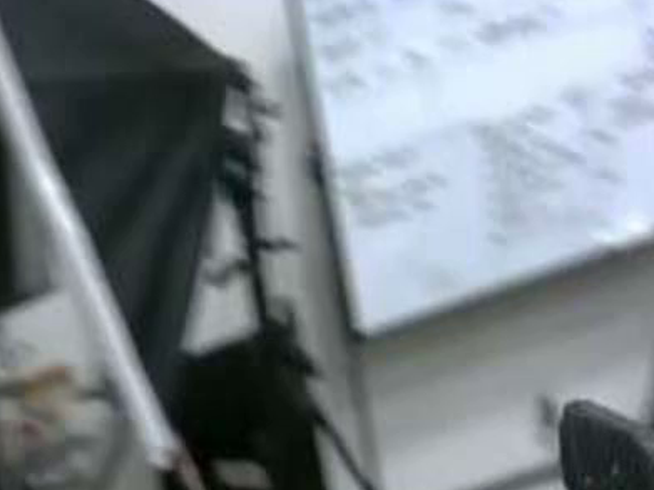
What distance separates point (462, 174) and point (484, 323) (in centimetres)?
39.3

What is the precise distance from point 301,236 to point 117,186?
138.6 centimetres

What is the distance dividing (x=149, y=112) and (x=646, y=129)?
168.2 cm

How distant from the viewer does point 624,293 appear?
2.658 m

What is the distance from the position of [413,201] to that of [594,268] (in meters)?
0.531

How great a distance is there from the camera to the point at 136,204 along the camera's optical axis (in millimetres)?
1186

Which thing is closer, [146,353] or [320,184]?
[146,353]

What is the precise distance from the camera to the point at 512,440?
8.739 ft

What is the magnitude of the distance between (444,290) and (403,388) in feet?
1.002

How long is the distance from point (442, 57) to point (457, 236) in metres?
0.368

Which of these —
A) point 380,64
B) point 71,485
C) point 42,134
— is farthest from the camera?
point 380,64

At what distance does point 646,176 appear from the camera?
2.486 meters

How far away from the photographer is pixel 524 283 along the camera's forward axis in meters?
2.468

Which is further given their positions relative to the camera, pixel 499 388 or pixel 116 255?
pixel 499 388

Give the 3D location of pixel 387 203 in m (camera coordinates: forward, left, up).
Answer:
(2.398, -0.156, 0.082)

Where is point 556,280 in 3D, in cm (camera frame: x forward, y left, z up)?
(250.3, -62.8, -8.4)

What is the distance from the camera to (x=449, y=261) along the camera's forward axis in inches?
95.68

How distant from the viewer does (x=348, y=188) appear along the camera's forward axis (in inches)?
93.88

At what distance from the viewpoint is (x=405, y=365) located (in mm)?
2603

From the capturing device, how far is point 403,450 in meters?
2.624

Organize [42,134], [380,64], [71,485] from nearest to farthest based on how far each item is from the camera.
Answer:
[42,134], [71,485], [380,64]

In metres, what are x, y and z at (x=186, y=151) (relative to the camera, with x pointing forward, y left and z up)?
(1.242, 0.213, 0.107)
